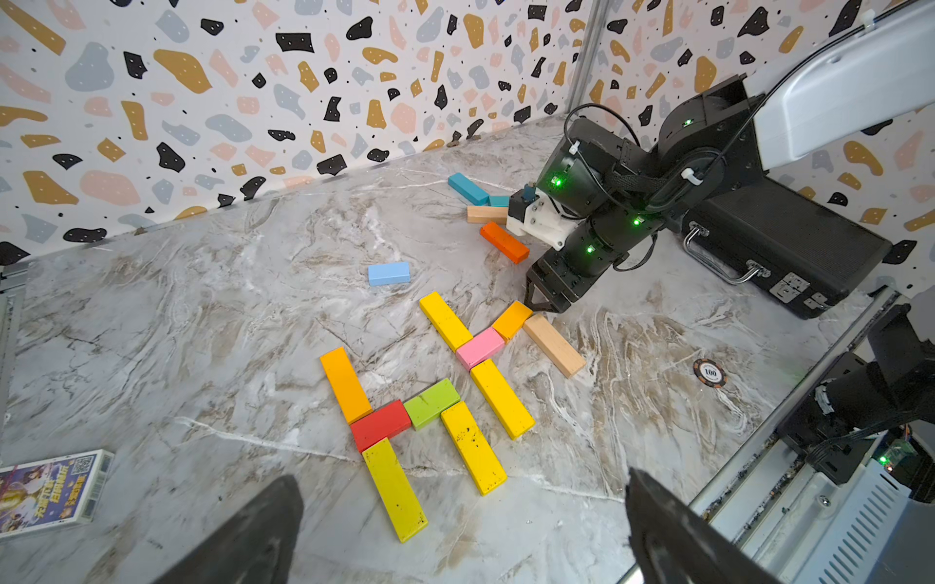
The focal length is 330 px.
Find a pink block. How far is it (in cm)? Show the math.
Position in the image: (482, 347)
Opposite edges: (461, 362), (499, 335)
Size in the image = sqrt((499 - 461)**2 + (362 - 335)**2) = 47 px
Real size ~ 6.2 cm
Distance = focal length * real size / size in the image = 330 * 6.2 / 47 = 43.5 cm
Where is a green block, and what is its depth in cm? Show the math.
Position in the image: (426, 406)
Opposite edges: (410, 417), (455, 389)
Size in the image = sqrt((455 - 410)**2 + (417 - 389)**2) = 53 px
Real size ~ 5.8 cm
Distance = focal length * real size / size in the image = 330 * 5.8 / 53 = 36.1 cm
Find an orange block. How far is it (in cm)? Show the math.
Position in the image: (495, 234)
Opposite edges: (485, 225), (525, 258)
Size in the image = sqrt((525 - 485)**2 + (258 - 225)**2) = 52 px
Real size ~ 8.8 cm
Distance = focal length * real size / size in the image = 330 * 8.8 / 52 = 55.8 cm
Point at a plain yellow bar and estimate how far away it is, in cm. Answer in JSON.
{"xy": [511, 412], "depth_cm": 37.2}
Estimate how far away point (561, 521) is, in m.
0.325
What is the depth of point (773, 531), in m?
0.331
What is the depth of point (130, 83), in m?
0.435
